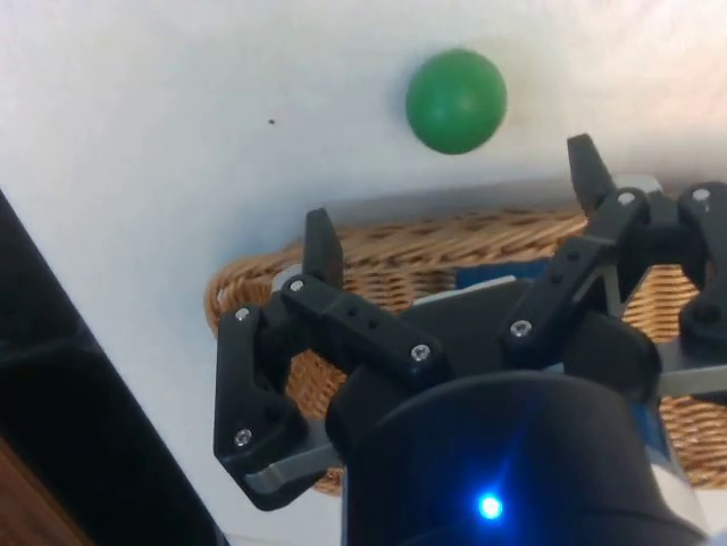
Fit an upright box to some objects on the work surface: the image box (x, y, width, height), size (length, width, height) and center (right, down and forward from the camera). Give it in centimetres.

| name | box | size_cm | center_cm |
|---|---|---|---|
| green ball | [406, 49, 101, 106] | [3.9, 3.9, 3.6] | [4.0, -7.8, 30.4] |

